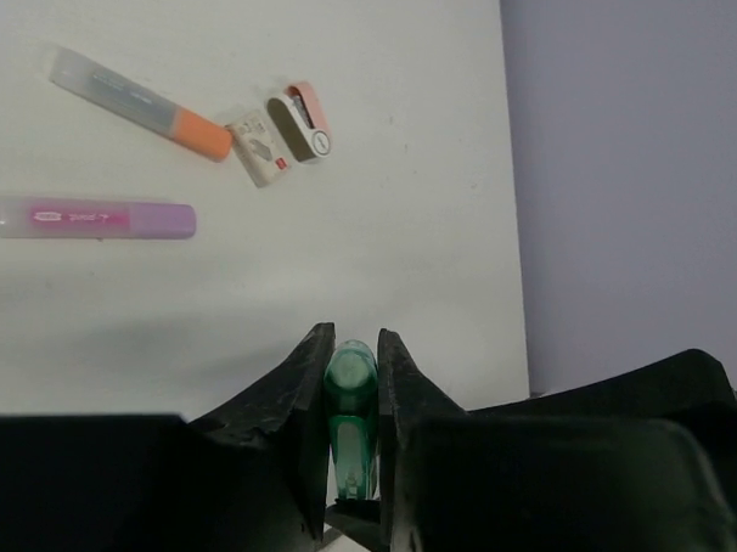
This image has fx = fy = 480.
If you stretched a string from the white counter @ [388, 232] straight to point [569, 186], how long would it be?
Roughly 36.7 centimeters.
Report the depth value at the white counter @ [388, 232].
Roughly 52.1 centimeters.
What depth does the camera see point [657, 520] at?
Roughly 2.9 centimeters.
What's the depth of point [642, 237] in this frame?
Roughly 66.7 centimeters.
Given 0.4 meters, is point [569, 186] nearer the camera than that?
No.
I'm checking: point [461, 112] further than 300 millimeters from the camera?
Yes.
